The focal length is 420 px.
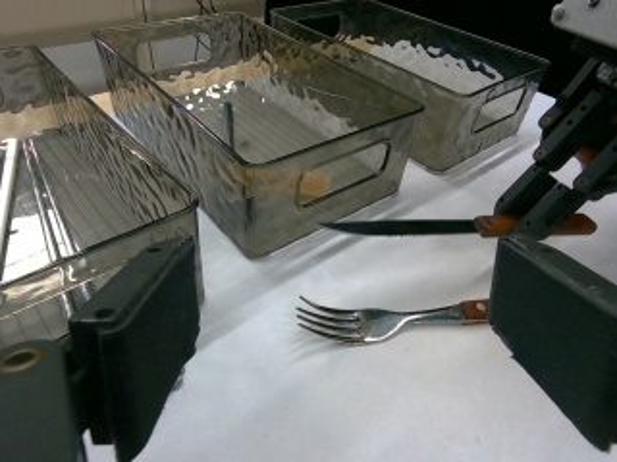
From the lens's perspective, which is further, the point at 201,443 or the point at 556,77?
the point at 556,77

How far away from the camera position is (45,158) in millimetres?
346

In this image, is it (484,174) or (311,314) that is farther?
(484,174)

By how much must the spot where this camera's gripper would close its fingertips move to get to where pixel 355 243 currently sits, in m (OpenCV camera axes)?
(0.024, 0.001, 0.189)

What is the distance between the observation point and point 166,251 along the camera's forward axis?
0.089 m

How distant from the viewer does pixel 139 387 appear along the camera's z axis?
2.77 inches

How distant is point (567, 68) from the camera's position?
69.0 centimetres

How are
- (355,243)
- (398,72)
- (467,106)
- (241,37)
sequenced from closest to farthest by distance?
1. (355,243)
2. (467,106)
3. (398,72)
4. (241,37)

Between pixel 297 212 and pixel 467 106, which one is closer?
pixel 297 212

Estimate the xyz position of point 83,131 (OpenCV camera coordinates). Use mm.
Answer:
(-171, -76, 318)

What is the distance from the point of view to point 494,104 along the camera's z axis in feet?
1.206

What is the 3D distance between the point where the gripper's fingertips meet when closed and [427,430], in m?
0.137

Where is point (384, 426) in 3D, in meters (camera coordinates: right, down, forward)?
(0.038, 0.096, 0.205)

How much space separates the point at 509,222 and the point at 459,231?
34mm

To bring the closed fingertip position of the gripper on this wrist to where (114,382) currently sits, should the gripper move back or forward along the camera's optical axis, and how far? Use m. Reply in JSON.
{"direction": "back", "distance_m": 0.047}

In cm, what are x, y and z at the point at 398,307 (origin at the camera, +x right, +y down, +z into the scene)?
(5.6, 4.8, 26.2)

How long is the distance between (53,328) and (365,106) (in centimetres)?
27.2

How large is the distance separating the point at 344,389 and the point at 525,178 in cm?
17.2

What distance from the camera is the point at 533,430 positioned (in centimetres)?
20.8

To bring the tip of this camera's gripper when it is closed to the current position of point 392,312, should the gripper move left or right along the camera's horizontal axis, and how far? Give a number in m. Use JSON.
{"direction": "right", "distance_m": 0.041}

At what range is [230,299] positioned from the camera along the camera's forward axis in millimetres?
256

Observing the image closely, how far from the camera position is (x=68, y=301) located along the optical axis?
0.240 m

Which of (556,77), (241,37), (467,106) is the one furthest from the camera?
(556,77)

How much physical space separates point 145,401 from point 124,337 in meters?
0.015

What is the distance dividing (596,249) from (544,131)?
0.117 metres

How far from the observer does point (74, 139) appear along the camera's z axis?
1.160 ft

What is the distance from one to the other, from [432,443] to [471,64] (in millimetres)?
411
